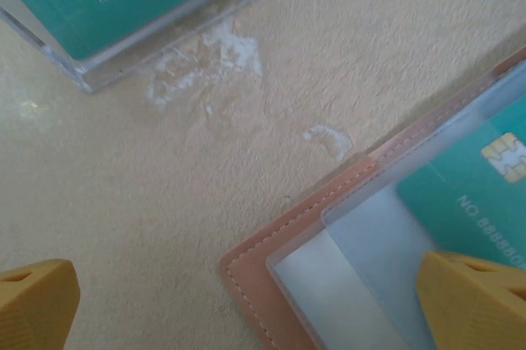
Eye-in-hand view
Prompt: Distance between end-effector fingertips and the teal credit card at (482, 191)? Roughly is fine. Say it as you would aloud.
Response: Seven centimetres

